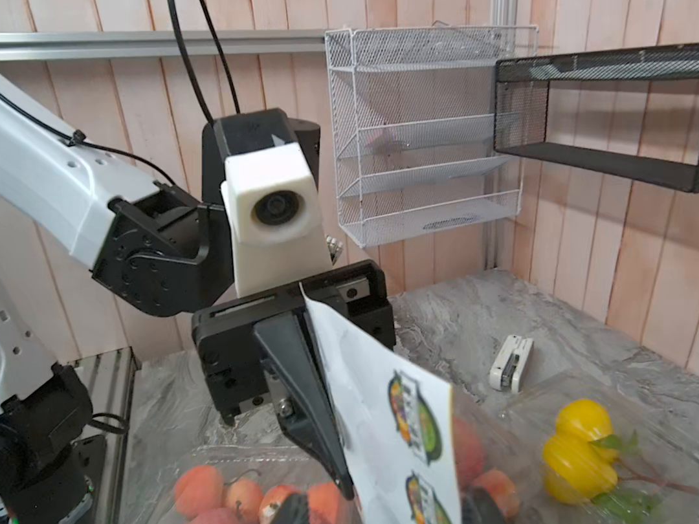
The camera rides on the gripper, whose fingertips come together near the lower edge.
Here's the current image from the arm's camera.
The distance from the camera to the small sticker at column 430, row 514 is 113 millimetres.
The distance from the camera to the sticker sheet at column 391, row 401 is 122 millimetres.
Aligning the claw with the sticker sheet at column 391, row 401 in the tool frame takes 1 millimetre to the left and 2 millimetres up.
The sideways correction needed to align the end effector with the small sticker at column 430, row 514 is 10 millimetres to the right.
